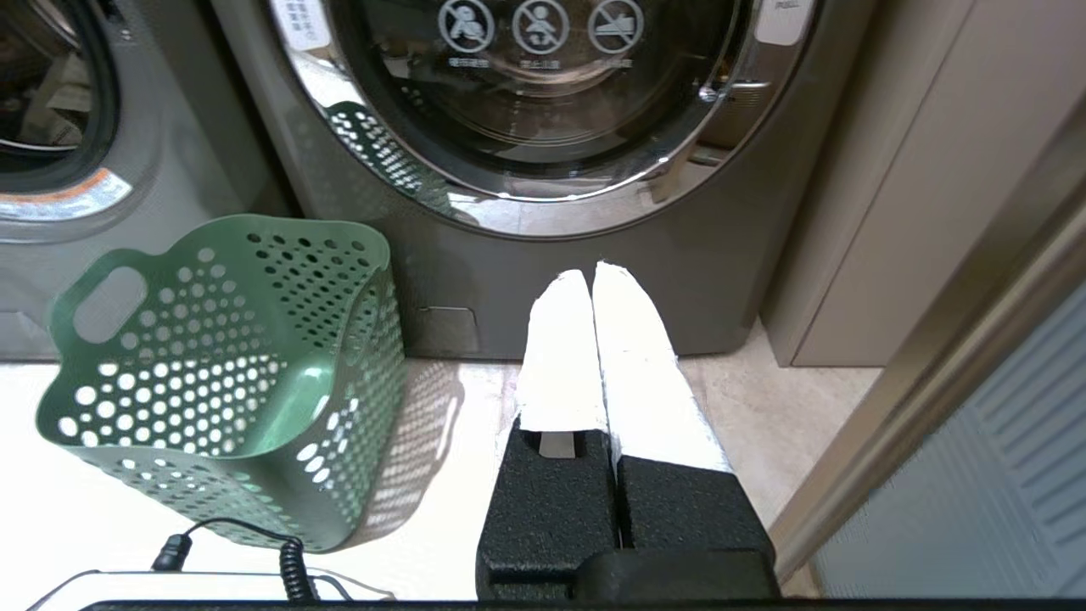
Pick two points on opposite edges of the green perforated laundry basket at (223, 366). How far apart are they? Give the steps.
Physical size ≈ 37.9 cm
Endpoints: (185, 515), (262, 216)
Size in pixels = sqrt((262 - 185)^2 + (515 - 216)^2) = 309 px
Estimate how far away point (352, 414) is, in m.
0.634
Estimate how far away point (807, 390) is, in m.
0.904
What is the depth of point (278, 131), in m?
0.651
